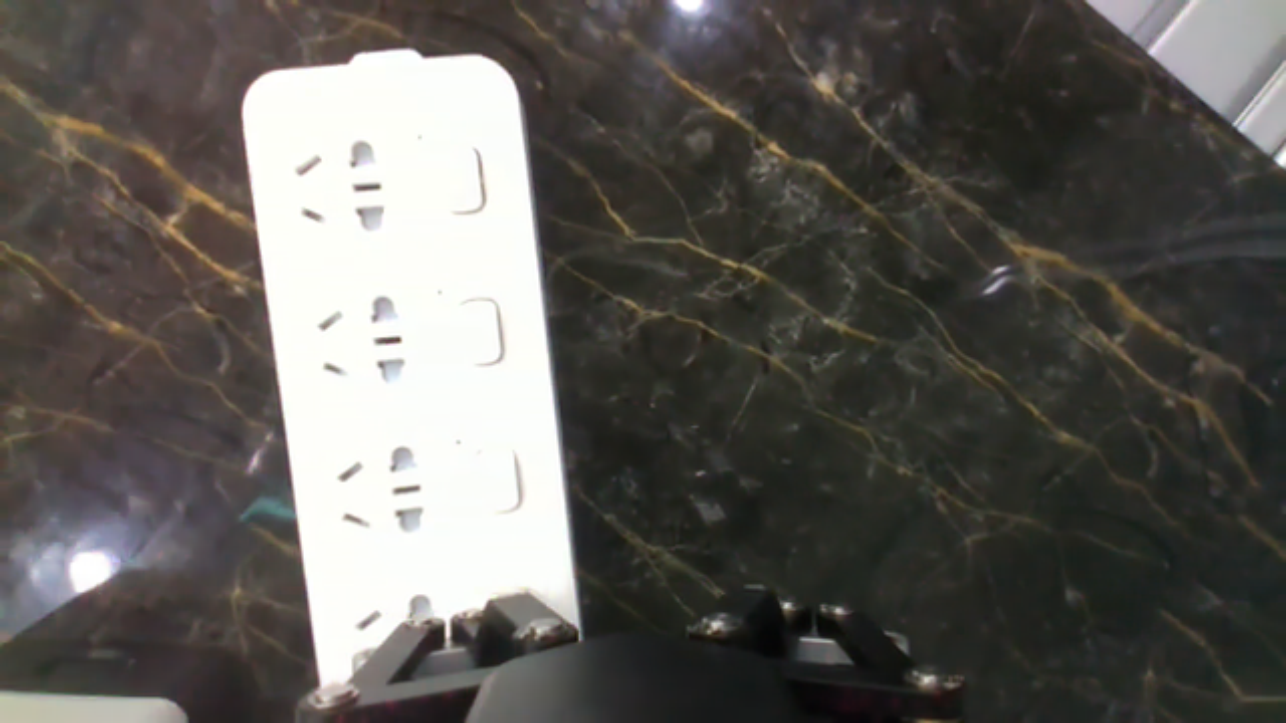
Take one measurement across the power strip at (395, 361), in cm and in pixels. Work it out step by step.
Real span ~ 7.3 cm
Edges: (279, 377), (547, 341)
Span in the image = sqrt((547 - 279)**2 + (377 - 341)**2) = 270 px
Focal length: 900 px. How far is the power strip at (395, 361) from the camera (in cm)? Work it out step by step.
Distance = focal length * real span / span in the image = 900 * 7.3 / 270 = 24.3 cm
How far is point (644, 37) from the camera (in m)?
0.279
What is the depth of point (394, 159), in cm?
24.6
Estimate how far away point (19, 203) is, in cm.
26.6
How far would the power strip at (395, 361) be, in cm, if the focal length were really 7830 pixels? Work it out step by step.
Distance = focal length * real span / span in the image = 7830 * 7.3 / 270 = 211.7 cm
